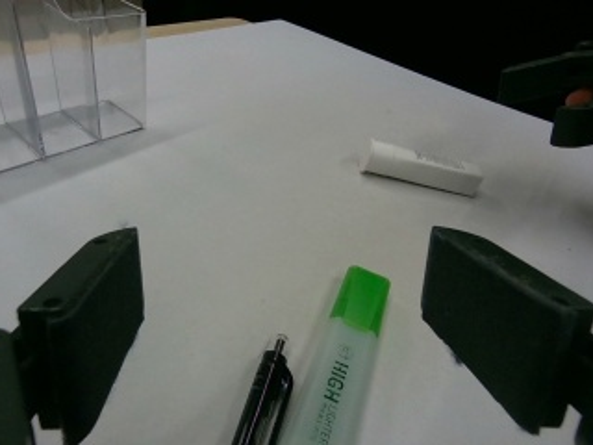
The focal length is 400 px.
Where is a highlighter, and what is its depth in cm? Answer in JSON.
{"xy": [345, 362], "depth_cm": 16.7}
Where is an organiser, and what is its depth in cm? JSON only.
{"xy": [30, 84], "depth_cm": 23.3}
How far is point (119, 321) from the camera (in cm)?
8.2
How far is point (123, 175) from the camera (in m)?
0.27
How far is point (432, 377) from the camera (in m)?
0.18
